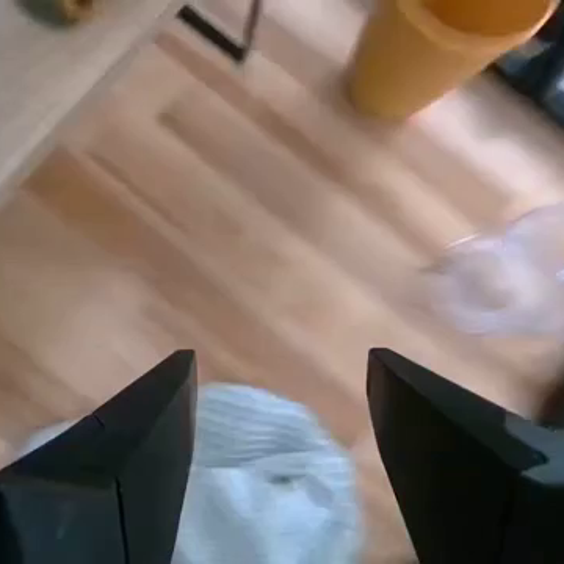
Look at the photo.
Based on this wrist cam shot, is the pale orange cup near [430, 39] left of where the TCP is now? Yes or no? No.
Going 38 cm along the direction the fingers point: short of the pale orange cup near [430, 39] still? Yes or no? No.
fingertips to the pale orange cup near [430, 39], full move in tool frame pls Right 8.4 cm / up 8.1 cm / forward 18.4 cm.
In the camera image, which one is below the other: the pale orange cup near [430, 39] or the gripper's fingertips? The gripper's fingertips.
